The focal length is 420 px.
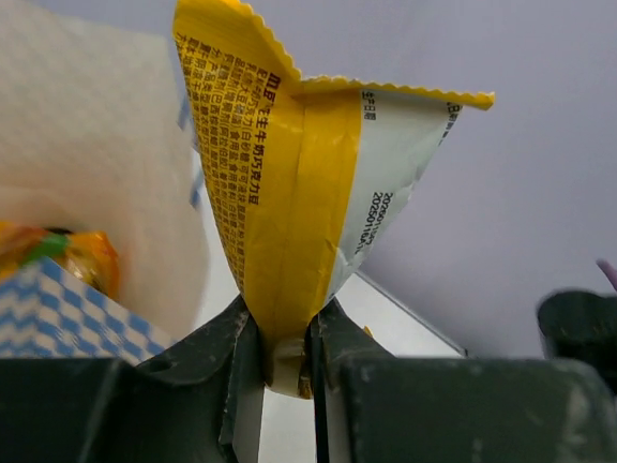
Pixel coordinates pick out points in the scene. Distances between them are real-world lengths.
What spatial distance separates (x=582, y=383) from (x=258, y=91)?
73mm

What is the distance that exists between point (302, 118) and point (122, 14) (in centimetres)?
52.3

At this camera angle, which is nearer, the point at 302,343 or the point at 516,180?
the point at 302,343

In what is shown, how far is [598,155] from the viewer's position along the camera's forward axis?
1.872ft

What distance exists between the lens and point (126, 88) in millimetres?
362

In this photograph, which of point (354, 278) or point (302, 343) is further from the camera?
point (354, 278)

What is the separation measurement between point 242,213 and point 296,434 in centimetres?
46.2

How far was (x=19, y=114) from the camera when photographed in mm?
358

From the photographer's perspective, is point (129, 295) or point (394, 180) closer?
point (394, 180)

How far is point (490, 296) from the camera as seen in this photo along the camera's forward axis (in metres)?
0.726

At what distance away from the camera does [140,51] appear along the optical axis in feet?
1.118

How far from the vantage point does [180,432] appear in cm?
5.4

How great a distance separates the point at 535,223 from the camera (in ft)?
2.107

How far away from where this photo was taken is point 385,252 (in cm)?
75.6

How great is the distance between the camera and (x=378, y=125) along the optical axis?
0.281ft

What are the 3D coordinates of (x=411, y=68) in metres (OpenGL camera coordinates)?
(0.147, 0.231, -0.601)

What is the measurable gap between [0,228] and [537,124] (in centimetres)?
64.4

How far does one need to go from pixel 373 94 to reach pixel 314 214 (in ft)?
0.088

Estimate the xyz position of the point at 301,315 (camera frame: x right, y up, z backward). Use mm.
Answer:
(-2, -21, -105)

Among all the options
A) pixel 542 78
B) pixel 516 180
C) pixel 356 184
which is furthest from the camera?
pixel 516 180

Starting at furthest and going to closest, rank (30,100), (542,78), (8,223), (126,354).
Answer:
(542,78)
(8,223)
(30,100)
(126,354)

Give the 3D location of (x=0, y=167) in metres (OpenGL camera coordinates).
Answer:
(-0.296, 0.061, -0.400)

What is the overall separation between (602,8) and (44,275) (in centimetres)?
62.7
